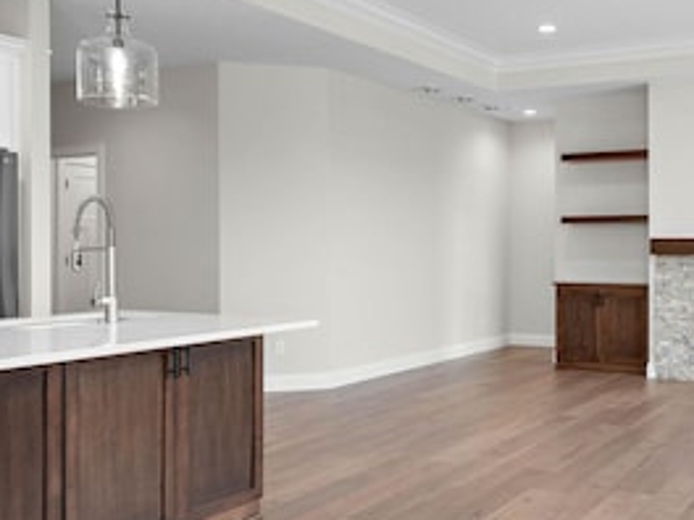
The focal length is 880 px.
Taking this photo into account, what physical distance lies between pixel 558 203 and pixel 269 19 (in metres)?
3.88

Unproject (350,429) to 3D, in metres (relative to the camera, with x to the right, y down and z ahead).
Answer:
(0.05, 1.08, 5.75)

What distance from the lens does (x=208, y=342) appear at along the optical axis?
3.83 meters

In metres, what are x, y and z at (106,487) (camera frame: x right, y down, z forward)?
(-0.85, 0.82, 3.44)

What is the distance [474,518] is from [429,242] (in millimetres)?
4967

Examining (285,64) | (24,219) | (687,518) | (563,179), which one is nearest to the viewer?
(687,518)

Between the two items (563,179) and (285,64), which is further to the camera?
(563,179)

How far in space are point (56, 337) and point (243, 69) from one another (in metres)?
4.17

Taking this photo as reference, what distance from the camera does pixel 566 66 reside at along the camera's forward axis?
764 cm

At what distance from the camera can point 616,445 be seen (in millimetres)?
5036

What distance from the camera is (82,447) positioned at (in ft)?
11.0

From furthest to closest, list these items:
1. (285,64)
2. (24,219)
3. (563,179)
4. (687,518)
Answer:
(563,179) > (285,64) > (24,219) > (687,518)

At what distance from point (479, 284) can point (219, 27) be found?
15.0ft

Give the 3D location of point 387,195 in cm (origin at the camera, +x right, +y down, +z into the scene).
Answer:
(40, -59, 804)

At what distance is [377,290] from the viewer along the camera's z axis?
7.89 m

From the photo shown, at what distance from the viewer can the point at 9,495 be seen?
3125 mm

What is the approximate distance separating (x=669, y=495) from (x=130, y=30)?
4.46 metres

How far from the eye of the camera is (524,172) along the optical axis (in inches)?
396

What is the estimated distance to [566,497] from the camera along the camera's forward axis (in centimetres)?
407

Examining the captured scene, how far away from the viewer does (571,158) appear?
8329 millimetres

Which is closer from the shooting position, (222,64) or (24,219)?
(24,219)

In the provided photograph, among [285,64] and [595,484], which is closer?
[595,484]

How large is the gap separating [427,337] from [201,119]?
2999 mm
